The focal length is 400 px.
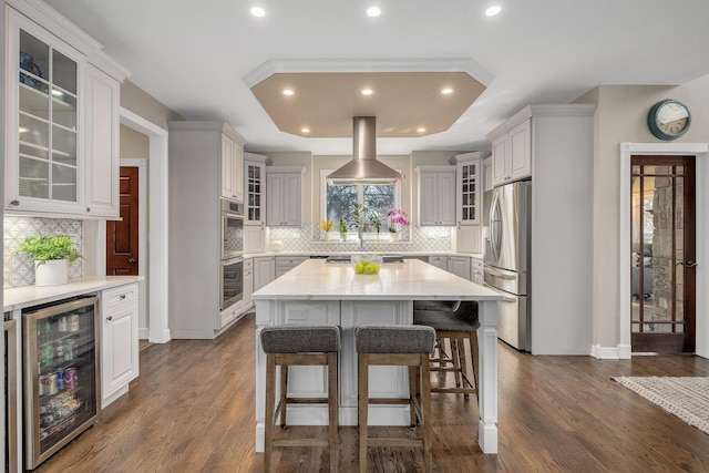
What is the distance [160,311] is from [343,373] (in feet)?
9.59

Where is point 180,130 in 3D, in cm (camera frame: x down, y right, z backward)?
(-125, -204, -468)

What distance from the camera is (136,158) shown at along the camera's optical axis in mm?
4684

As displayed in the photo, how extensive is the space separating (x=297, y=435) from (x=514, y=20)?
3143 millimetres

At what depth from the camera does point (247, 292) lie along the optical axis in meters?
5.78

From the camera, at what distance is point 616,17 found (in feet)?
9.14

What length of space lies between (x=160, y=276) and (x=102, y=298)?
6.30ft

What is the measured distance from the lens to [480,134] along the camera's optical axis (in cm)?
580

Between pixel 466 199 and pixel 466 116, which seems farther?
pixel 466 199

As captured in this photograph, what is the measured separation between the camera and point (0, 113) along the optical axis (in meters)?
1.00

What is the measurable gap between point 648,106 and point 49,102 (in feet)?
16.9

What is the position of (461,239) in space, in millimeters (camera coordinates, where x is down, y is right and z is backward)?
(54, 1746, -6531)

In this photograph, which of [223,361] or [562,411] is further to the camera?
[223,361]

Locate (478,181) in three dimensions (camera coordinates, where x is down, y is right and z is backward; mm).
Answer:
(-863, 1925, -6234)

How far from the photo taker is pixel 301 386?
2.61m

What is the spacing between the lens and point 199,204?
4.71 metres

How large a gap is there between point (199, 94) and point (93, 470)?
11.4ft

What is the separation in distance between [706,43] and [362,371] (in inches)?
147

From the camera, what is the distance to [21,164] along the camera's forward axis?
2289mm

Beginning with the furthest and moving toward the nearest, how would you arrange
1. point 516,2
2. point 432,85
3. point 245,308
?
point 245,308, point 432,85, point 516,2

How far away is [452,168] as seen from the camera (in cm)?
661

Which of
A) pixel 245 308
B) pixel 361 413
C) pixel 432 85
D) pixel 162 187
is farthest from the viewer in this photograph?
pixel 245 308

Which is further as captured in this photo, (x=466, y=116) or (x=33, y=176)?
(x=466, y=116)
